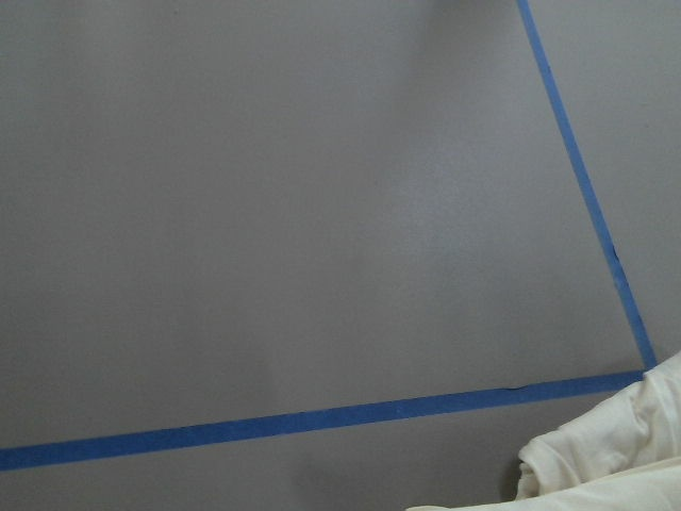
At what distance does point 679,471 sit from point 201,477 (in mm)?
247

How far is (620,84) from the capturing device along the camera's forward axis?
396 mm

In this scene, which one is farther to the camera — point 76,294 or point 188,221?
point 188,221

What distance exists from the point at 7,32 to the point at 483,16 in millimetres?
346

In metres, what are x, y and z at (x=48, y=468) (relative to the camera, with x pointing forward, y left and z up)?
(0.236, 0.140, -0.101)

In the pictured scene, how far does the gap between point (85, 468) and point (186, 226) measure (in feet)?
0.447

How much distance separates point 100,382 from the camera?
0.832ft

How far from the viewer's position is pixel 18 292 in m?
0.264

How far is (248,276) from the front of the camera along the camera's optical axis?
0.943ft

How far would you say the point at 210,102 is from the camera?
327mm

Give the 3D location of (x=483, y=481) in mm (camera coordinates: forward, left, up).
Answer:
(266, -77, -120)

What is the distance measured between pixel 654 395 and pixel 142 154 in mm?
335

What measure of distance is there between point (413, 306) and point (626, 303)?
0.475 feet

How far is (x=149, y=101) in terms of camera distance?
12.60 inches

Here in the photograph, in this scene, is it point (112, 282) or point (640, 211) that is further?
point (640, 211)

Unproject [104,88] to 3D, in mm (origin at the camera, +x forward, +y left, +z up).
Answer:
(318, 152, 109)

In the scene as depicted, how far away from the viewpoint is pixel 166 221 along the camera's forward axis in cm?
29.2

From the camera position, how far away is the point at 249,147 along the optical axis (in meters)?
0.319

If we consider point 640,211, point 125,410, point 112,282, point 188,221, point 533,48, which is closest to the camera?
point 125,410

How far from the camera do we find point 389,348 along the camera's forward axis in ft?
0.936

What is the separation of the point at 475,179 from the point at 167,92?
0.213 meters

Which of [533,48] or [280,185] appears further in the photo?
[533,48]

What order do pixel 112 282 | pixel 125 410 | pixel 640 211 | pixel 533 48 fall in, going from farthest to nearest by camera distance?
pixel 533 48 > pixel 640 211 > pixel 112 282 > pixel 125 410
